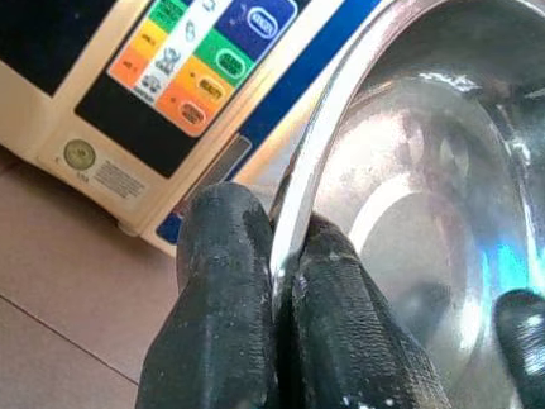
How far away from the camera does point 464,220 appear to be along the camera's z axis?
0.184 meters

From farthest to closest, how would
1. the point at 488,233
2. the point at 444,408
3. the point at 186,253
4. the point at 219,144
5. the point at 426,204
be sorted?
the point at 219,144 → the point at 488,233 → the point at 426,204 → the point at 186,253 → the point at 444,408

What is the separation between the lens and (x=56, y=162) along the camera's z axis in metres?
0.310

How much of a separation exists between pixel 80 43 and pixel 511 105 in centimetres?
23.0

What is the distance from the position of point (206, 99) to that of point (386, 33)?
8.94 inches

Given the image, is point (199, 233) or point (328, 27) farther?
point (328, 27)

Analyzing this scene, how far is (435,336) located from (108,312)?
0.192m

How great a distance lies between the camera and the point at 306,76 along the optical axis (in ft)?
1.030

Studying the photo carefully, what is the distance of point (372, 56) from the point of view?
0.090 meters

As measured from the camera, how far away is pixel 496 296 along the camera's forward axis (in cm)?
19.5

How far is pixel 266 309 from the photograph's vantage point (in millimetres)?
67

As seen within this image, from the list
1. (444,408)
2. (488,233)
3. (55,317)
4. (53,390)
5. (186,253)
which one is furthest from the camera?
(55,317)

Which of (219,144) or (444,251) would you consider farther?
(219,144)

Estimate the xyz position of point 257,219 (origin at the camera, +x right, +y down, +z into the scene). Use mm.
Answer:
(-3, 3, 86)

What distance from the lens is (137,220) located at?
334 mm

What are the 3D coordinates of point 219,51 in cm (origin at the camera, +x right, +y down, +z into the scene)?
(-3.2, -9.1, 30.0)

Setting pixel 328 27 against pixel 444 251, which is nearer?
pixel 444 251

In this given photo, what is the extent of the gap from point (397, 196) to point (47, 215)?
9.62 inches

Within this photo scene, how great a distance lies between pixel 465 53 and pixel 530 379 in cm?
9.7

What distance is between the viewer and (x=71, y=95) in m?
0.296

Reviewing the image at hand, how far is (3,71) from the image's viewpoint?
286 mm

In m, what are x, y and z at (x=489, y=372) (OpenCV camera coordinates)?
(0.078, 0.061, 0.188)

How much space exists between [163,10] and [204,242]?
24.4 cm
